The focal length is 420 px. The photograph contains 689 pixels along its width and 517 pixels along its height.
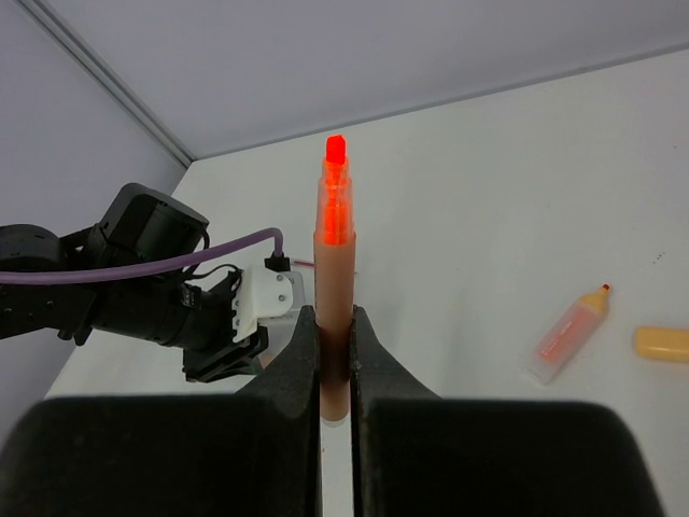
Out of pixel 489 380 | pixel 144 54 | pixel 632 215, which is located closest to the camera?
pixel 489 380

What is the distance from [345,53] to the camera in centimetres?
63.5

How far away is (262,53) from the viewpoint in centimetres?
67.7

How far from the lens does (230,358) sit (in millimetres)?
395

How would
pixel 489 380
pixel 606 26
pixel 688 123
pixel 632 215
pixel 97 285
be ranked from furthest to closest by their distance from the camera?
pixel 606 26 > pixel 688 123 > pixel 632 215 > pixel 489 380 > pixel 97 285

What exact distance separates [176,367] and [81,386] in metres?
0.202

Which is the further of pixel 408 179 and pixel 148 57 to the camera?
pixel 148 57

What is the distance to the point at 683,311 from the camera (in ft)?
1.060

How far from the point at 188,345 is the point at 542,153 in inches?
16.90

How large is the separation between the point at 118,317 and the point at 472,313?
1.019 feet

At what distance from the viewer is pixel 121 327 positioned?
0.335m

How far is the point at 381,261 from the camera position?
49.9cm

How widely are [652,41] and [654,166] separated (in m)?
0.206

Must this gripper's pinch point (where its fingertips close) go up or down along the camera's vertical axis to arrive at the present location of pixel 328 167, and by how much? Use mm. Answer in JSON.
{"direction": "up", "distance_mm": 40}

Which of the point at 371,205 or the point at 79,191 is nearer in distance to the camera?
the point at 371,205

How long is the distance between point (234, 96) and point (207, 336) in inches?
21.55

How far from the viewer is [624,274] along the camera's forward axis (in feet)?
1.180

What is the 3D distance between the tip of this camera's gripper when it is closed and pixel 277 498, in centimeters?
10.0

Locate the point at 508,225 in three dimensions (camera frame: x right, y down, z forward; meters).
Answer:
(0.176, -0.036, 0.444)

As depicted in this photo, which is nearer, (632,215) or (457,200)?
(632,215)

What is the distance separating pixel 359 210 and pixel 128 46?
0.544 m

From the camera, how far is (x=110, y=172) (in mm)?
831

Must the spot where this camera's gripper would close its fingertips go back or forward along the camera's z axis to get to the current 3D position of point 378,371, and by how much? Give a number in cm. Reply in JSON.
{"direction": "back", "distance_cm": 6.0}

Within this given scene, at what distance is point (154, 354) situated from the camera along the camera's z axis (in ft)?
1.974

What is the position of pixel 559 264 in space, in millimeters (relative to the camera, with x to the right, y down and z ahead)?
(203, 5, 392)

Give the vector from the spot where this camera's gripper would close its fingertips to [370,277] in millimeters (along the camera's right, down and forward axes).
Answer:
(35, 0, 343)

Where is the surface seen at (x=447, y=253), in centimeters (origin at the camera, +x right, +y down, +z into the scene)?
(11.4, -0.6, 46.1)
